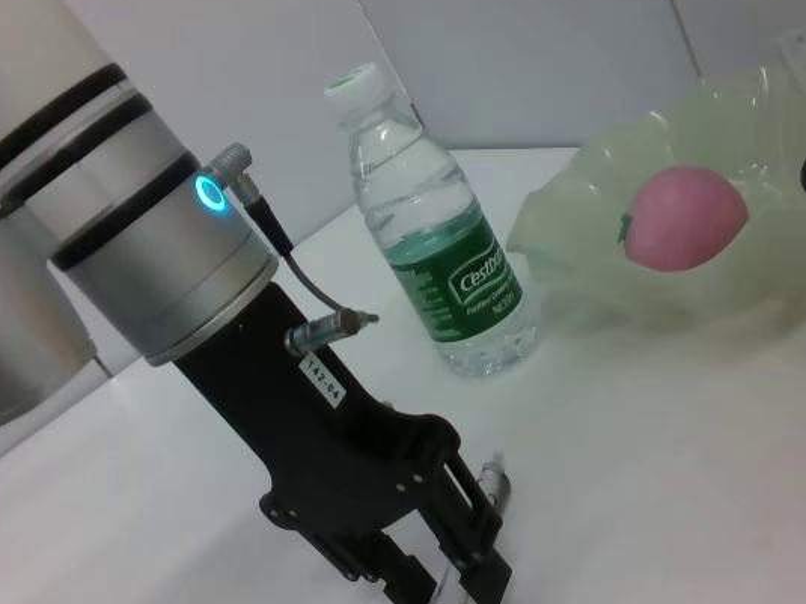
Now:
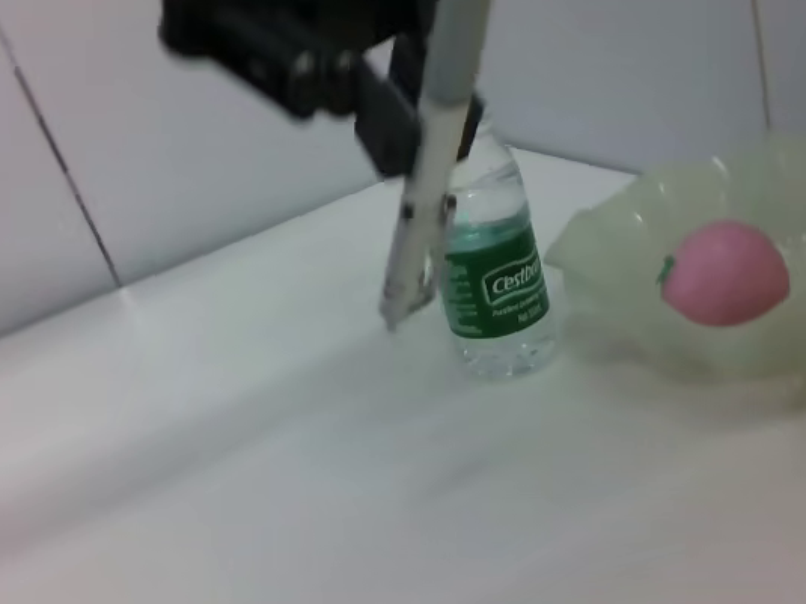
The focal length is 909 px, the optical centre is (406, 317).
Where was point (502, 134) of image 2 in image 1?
[439, 140]
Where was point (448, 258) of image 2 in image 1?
[408, 268]
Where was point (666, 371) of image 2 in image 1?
[649, 326]
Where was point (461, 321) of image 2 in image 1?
[439, 327]
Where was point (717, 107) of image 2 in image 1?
[639, 63]
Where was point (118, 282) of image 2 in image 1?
[109, 374]
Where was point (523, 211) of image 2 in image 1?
[473, 205]
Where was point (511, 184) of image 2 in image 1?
[455, 182]
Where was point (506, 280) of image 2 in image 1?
[473, 276]
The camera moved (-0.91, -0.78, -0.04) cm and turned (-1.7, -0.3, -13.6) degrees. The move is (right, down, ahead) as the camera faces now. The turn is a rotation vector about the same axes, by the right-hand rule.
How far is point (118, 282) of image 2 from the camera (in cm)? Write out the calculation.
Same point in image 1: (109, 374)
Lens distortion: small
With the camera's turn undone = (109, 374) rotated by (1.7, 0.3, 13.6) degrees = (112, 276)
Shift in x = 112 - 118 = -6 px, too small to triangulate
Depth by eye ~ 85.5 cm
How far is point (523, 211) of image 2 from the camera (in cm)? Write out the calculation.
Same point in image 1: (473, 205)
Lens distortion: small
With the camera's turn undone = (473, 205) rotated by (1.7, 0.3, 13.6) degrees = (506, 197)
Shift in x = 506 - 523 = -17 px
Pixels from centre = 506 - 406 = 100 px
Depth = (focal length * move right - pixels from centre * move ahead) / shift = (909 * (-0.91) - 100 * (-0.04)) / (-17) = (-827.19 - (-4)) / (-17) = -823.19 / (-17) = 48.4 cm
